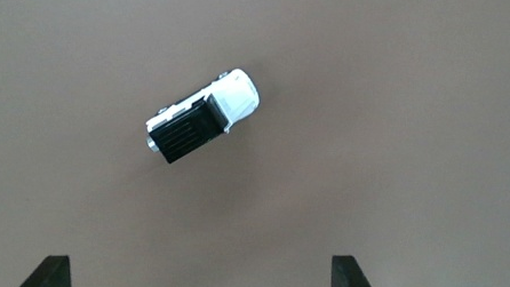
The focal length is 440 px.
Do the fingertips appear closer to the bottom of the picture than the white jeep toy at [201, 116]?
yes
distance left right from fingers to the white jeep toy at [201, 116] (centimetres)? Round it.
left 2 cm
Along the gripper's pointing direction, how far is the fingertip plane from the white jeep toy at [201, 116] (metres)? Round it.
0.30 m
